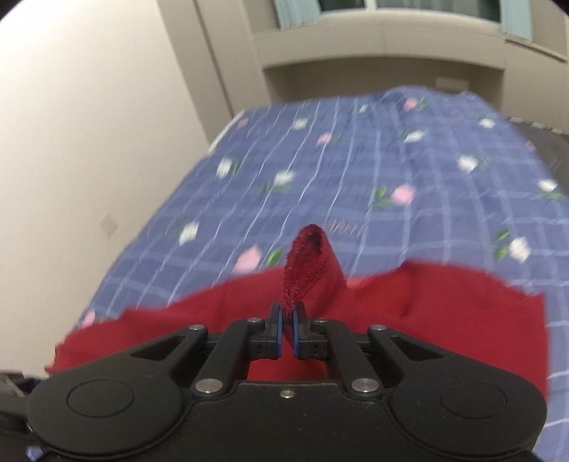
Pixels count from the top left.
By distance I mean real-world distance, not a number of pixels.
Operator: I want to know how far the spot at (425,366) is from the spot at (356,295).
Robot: Estimated: 27.8 cm.
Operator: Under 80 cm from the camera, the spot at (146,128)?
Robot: No
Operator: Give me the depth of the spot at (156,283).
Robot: 42.4 cm, roughly.
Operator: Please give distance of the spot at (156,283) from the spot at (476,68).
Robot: About 204.2 cm.
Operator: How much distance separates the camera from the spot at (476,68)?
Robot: Its depth is about 111.8 cm.
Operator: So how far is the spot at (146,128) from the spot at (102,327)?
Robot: My estimate is 127.1 cm.
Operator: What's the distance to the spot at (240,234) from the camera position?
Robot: 46.3 cm from the camera.
